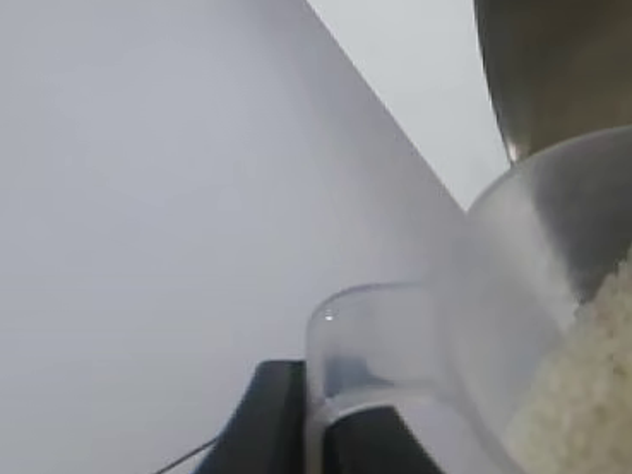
**Which of point (124, 391) and point (216, 199) is at the greater distance from the camera? Answer in a sentence.**
Checking point (124, 391) against point (216, 199), the farther from the camera turns out to be point (216, 199).

**Tell me the distance between the camera and point (420, 219). Answer in a sentence.**
Looking through the camera, point (420, 219) is about 22.4 inches away.

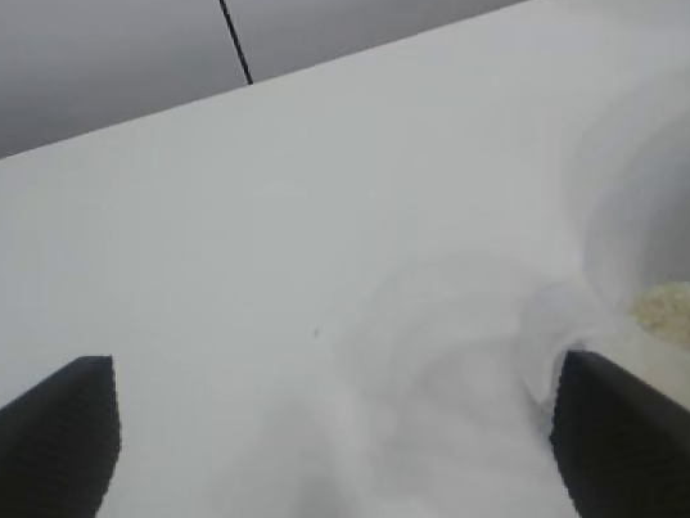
**Which of point (211, 238) and point (102, 30) is at the greater distance from the camera? Answer in a sentence.**
Checking point (211, 238) against point (102, 30), the farther from the camera turns out to be point (102, 30).

**Tell me the distance between the camera and point (486, 48). Answer in a sentence.**
Looking through the camera, point (486, 48) is about 15.8 inches away.

